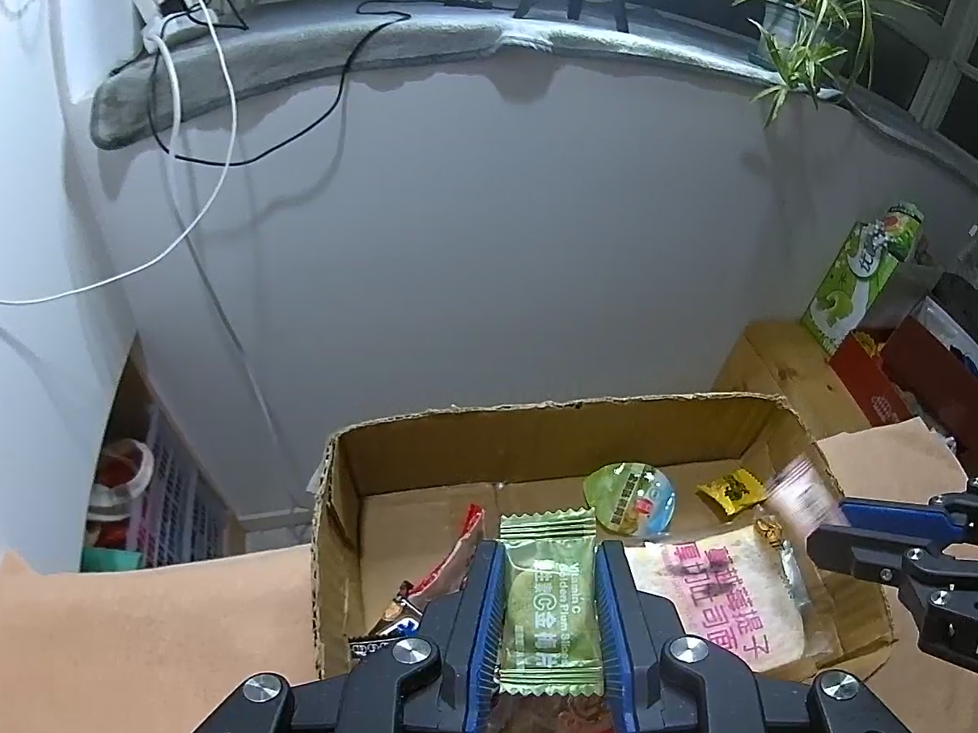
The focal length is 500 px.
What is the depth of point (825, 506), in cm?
17.3
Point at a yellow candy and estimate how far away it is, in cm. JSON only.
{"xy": [734, 493], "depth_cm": 28.1}
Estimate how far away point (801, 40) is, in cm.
37.2
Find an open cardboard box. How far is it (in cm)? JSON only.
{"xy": [544, 413], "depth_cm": 24.3}
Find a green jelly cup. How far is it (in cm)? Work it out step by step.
Location: (632, 497)
Endpoints: (588, 505), (674, 496)
Size in the image = √((674 - 588)² + (505 - 496)²) = 86 px
Physical size ≈ 4.7 cm
Depth = focal length · physical size / size in the image = 500 · 4.7 / 86 = 27.3 cm
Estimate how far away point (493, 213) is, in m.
0.54
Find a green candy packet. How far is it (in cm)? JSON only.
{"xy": [552, 611], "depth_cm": 11.2}
